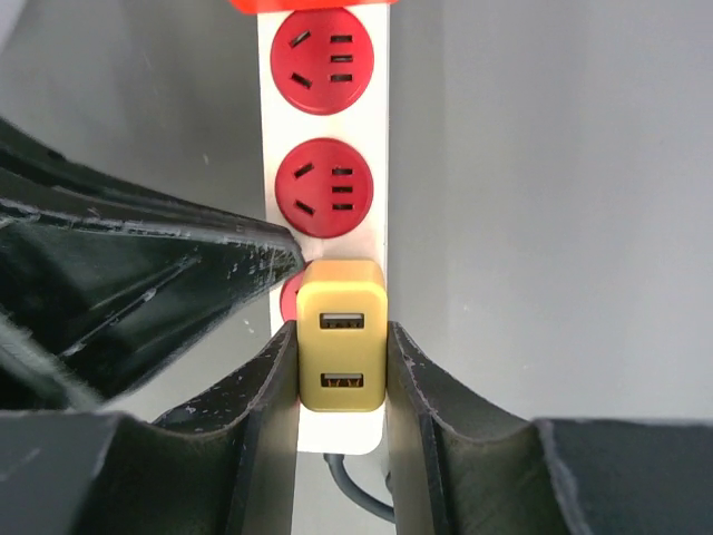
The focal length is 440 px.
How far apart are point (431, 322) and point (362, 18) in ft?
0.47

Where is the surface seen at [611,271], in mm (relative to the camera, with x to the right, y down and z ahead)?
(128, 0, 218)

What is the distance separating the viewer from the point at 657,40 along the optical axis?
0.18 metres

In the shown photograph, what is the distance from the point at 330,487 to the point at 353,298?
18.8cm

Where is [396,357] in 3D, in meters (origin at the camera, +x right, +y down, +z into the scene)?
(0.010, 0.022, 0.111)

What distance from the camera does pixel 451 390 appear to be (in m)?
0.09

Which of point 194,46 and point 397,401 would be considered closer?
point 397,401

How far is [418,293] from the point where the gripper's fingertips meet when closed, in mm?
83

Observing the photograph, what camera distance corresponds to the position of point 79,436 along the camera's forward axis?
0.109 ft

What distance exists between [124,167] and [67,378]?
0.378 ft

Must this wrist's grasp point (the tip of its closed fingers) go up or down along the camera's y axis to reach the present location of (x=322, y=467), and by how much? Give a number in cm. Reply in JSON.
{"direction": "down", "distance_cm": 9.7}

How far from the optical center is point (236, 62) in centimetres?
19.0

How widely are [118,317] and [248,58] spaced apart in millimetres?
123

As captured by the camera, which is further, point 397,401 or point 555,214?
point 555,214

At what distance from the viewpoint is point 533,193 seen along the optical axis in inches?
8.13

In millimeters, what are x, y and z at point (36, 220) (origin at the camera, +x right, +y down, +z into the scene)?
(-83, -13, 111)

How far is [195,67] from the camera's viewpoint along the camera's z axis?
19.1 cm

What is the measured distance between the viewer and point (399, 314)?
22.7 centimetres

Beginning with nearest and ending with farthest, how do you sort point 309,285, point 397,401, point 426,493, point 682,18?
point 426,493
point 397,401
point 309,285
point 682,18

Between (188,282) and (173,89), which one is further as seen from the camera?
(173,89)

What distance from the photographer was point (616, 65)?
188 mm

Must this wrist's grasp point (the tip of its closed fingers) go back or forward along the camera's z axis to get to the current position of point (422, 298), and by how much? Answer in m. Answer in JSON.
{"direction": "forward", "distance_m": 0.075}

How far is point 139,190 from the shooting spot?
14.4 cm

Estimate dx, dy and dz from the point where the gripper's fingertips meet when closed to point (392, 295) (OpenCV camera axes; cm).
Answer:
(2.2, -0.8, 7.5)

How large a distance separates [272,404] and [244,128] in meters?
0.15

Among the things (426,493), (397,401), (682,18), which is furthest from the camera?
(682,18)

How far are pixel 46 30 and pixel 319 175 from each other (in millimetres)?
141
